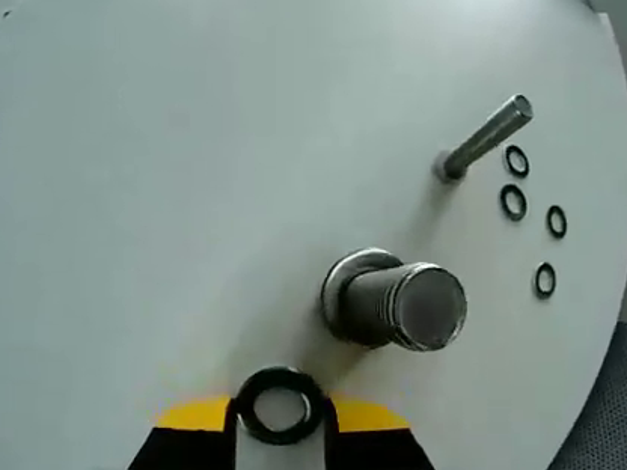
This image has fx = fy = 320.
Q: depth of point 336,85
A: 15.0 cm
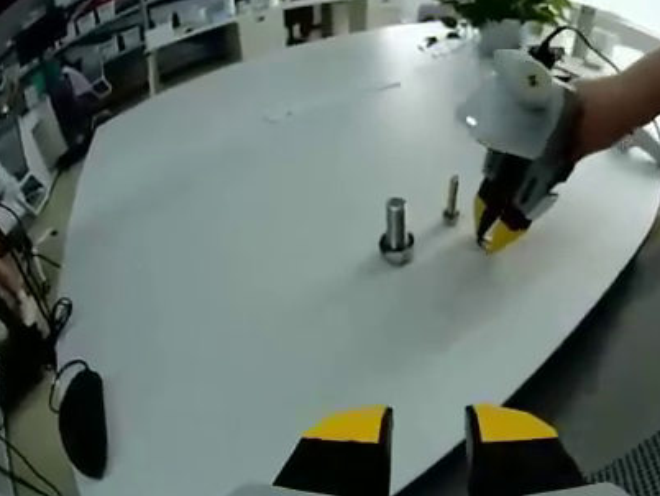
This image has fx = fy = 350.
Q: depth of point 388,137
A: 53.4 cm
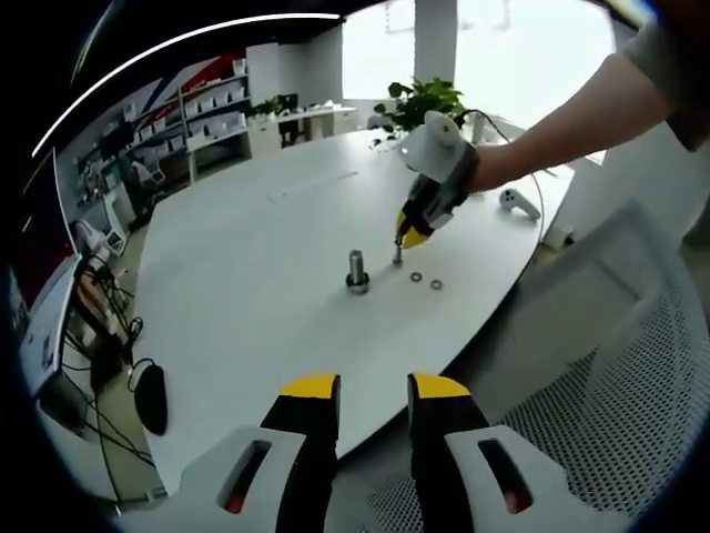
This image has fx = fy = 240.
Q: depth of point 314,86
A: 363.7 cm
